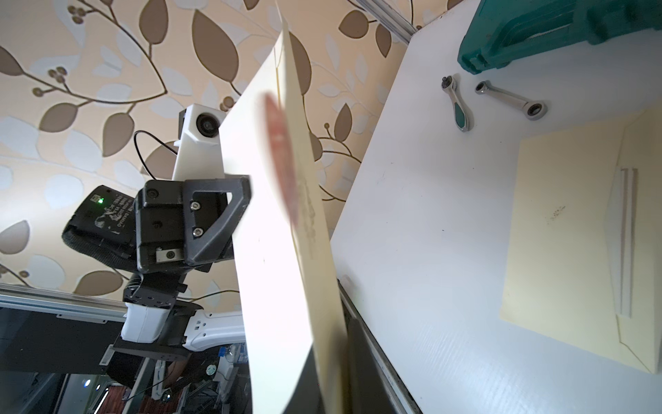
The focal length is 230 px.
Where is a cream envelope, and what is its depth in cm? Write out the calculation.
Position in the image: (582, 289)
Edges: (581, 126), (581, 348)
Span in pixels = 348 − 126 = 222 px
Physical span ≈ 21.4 cm
Distance = focal length × physical span ÷ span in pixels = 230 × 21.4 ÷ 222 = 22.2 cm
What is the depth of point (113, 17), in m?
0.514
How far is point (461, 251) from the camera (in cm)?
33.8
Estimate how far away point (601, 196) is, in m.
0.227
